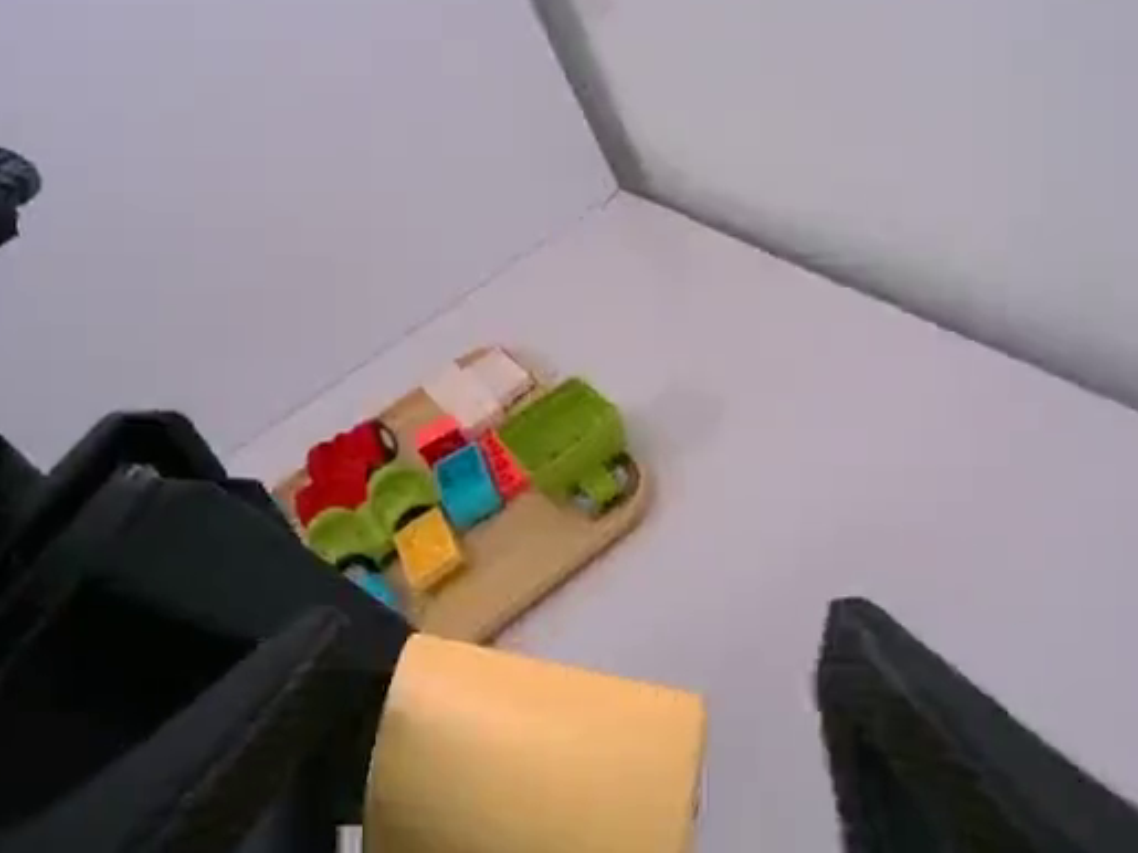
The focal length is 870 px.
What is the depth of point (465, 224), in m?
0.788
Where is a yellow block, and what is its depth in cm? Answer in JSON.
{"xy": [535, 765], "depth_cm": 8.3}
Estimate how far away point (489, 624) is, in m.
0.465
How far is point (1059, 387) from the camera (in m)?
0.439
